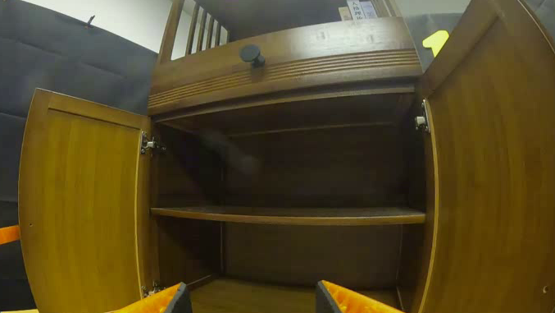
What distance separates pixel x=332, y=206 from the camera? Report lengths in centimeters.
70.0 cm

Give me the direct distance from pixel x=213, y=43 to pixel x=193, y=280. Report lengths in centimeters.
95.8 cm

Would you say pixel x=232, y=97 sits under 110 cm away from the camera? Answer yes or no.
yes

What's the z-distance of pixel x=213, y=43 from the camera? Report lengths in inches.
37.1 in

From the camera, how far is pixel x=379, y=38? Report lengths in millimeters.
387 mm

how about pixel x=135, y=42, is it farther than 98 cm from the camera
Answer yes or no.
yes

